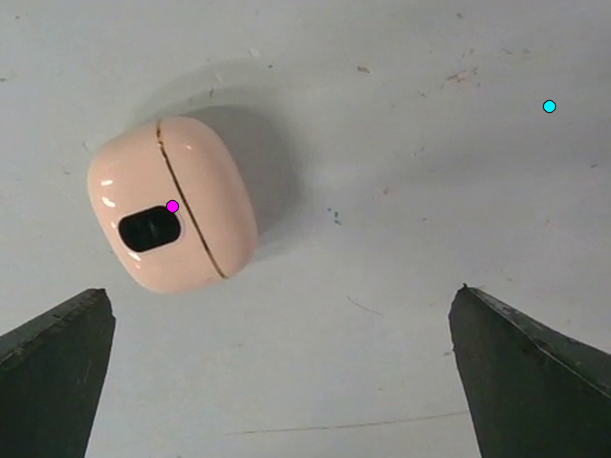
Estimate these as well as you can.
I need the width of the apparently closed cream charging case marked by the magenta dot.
About 1.7 inches.
